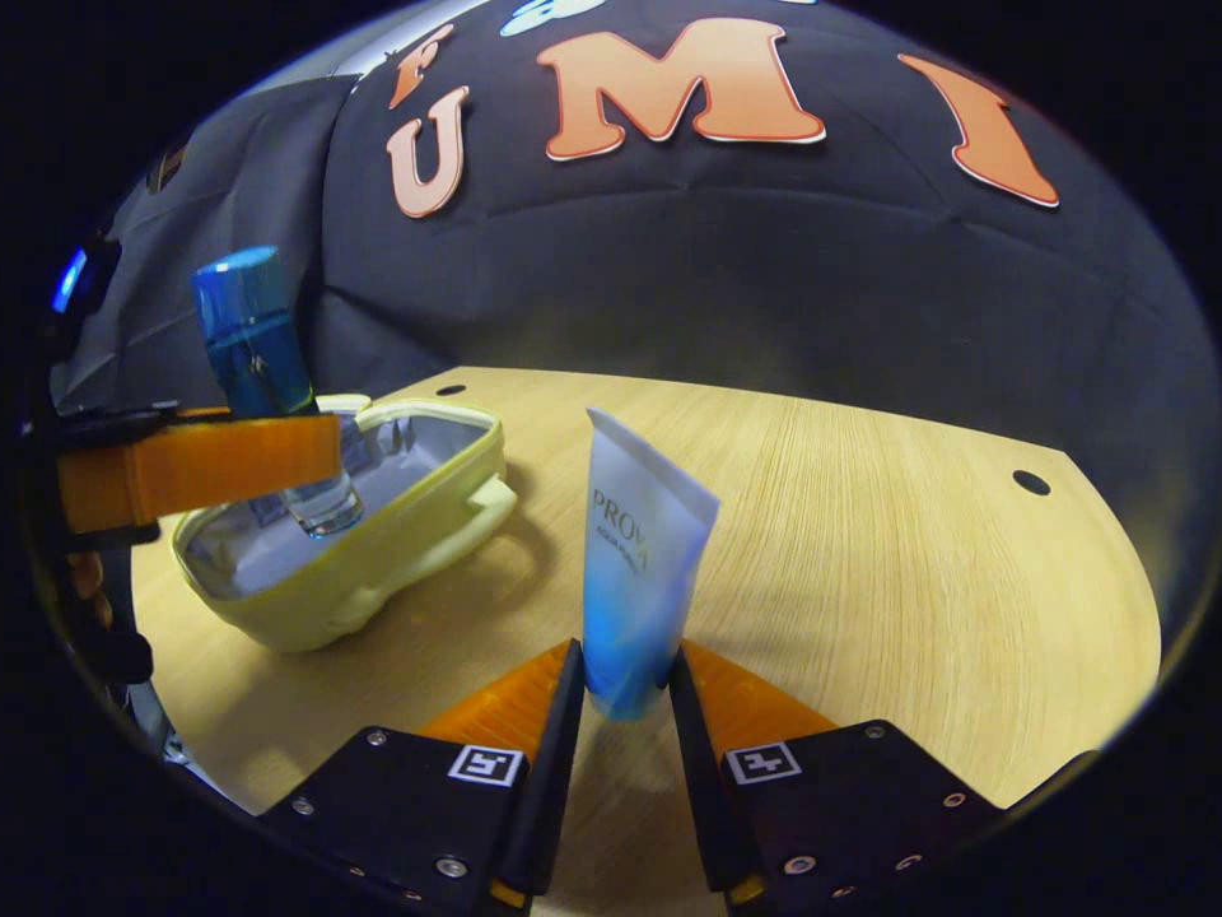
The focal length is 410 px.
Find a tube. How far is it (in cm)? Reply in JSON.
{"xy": [651, 507], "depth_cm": 9.7}
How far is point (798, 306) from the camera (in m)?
0.413
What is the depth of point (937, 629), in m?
0.175
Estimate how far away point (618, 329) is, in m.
0.554
